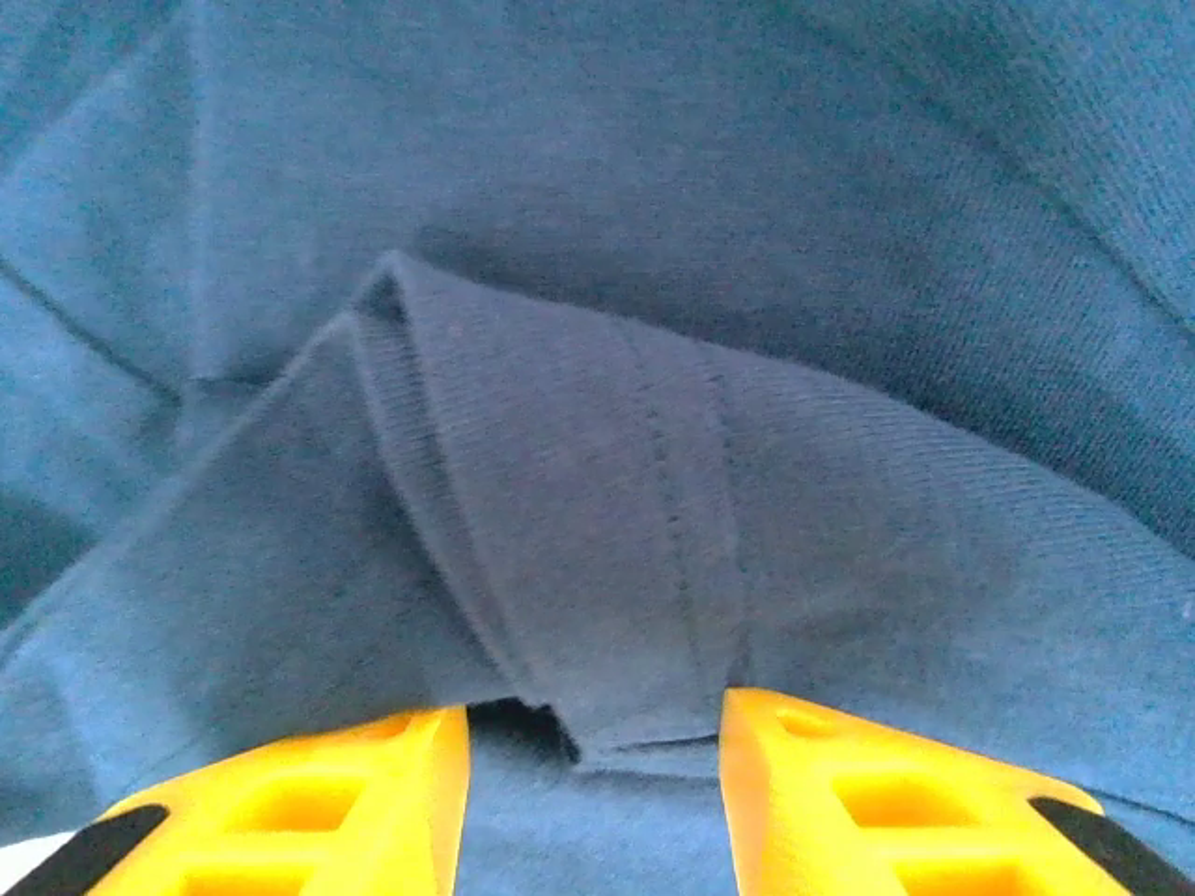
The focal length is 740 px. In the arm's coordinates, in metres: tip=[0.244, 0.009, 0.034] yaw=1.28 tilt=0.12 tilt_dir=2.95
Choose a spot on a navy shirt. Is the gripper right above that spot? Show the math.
Navy shirt: at (617, 562)
Where the gripper would land: (593, 727)
Offset right in the image ≈ 0.003 m
Offset up in the image ≈ 0.025 m
Image right, in the arm's axes = (cos(yaw), sin(yaw)) = (cos(1.28), sin(1.28)) = (0.287, 0.958)
Image up, in the arm's axes = (-sin(yaw), cos(yaw)) = (-0.958, 0.287)
Move = offset right × image right + offset up × image up = 0.003 × (0.287, 0.958) + 0.025 × (-0.958, 0.287) = (-0.023, 0.010) m
Target = tip + move = (0.244, 0.009) + (-0.023, 0.010) = (0.221, 0.019) m
Length of the move = √((-0.023)² + 0.010²) = 0.025 m
Lined up (within 0.02 m)? 0.025 ≥ 0.02, so no
